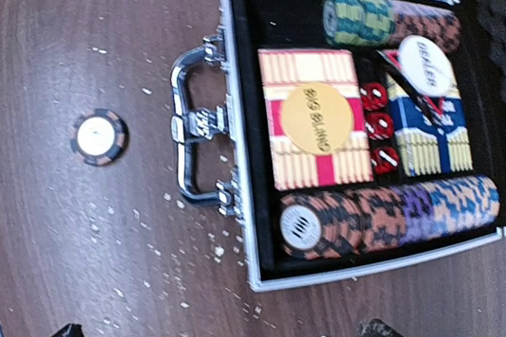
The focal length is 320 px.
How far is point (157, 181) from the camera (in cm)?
21.3
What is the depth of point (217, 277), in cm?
20.7
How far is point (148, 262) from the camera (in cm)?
20.7
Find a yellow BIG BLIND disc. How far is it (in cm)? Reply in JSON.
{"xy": [316, 115], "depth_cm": 18.9}
